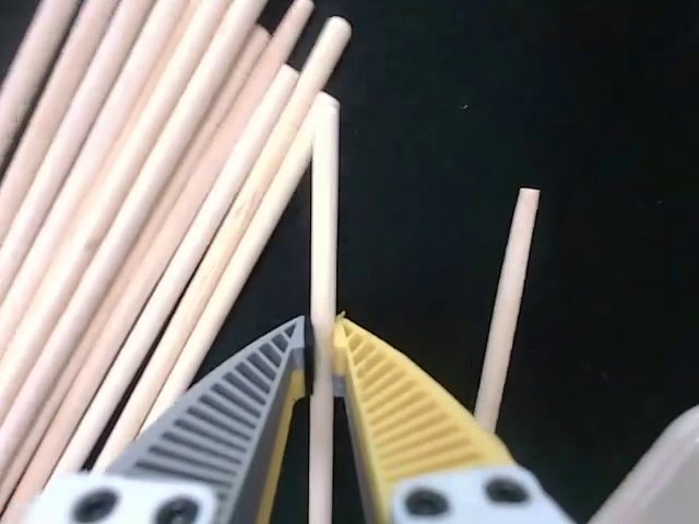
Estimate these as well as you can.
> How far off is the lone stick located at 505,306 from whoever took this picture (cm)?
13.8 centimetres
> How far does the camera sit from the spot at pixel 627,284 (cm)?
13.8 centimetres
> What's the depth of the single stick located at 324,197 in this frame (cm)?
12.9 centimetres
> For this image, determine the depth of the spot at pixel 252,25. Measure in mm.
125 millimetres
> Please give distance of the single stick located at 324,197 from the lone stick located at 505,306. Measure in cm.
5.8 centimetres
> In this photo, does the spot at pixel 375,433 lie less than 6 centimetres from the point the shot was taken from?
no
